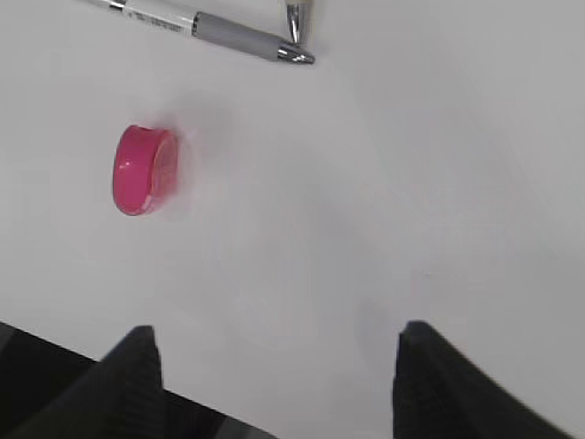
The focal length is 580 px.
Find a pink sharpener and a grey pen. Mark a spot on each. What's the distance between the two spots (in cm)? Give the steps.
Pink sharpener: at (144, 170), depth ≈ 25.9 cm
Grey pen: at (153, 10), depth ≈ 26.5 cm
Gap in the image plane ≈ 7.3 cm
Depth gap = 26.5 − 25.9 = 0.6 cm
Distance = √(gap in the image plane² + depth gap²) = √(7.3² + 0.6²) = 7.3 cm
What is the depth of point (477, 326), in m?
0.291
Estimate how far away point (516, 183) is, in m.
0.270
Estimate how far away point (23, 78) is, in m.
0.292
